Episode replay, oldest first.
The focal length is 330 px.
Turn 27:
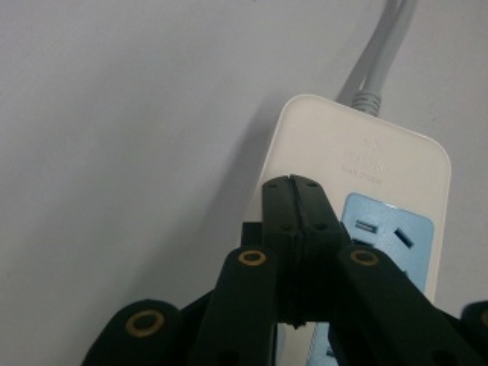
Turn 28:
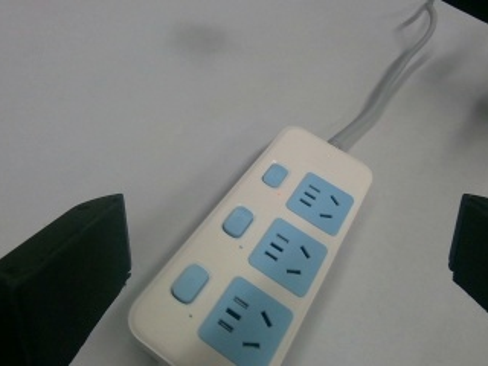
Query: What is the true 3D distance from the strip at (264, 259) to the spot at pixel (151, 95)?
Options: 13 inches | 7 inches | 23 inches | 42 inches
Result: 7 inches
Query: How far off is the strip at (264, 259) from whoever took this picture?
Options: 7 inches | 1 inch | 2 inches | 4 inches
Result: 7 inches
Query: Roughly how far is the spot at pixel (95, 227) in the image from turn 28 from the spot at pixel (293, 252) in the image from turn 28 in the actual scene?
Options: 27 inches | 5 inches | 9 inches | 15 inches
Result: 5 inches
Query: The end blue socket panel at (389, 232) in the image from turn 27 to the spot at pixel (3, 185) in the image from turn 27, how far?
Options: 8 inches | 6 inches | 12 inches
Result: 6 inches
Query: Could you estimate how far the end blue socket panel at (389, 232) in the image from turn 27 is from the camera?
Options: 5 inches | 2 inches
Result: 5 inches
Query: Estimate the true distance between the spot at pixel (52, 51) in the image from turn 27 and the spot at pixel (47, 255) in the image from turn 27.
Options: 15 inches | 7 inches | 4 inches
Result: 4 inches
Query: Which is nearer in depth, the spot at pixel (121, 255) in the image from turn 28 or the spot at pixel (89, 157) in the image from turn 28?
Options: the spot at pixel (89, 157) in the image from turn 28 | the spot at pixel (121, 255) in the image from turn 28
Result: the spot at pixel (121, 255) in the image from turn 28
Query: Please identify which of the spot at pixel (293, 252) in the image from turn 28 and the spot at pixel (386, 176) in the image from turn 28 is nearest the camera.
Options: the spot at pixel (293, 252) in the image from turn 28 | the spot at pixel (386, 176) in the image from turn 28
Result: the spot at pixel (293, 252) in the image from turn 28
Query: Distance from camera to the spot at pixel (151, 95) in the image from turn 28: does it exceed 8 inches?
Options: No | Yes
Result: Yes
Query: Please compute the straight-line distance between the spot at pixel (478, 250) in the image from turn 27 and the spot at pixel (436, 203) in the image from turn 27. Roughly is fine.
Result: 2 inches.
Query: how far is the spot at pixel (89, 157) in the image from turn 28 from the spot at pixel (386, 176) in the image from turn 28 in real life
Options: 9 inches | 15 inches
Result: 9 inches
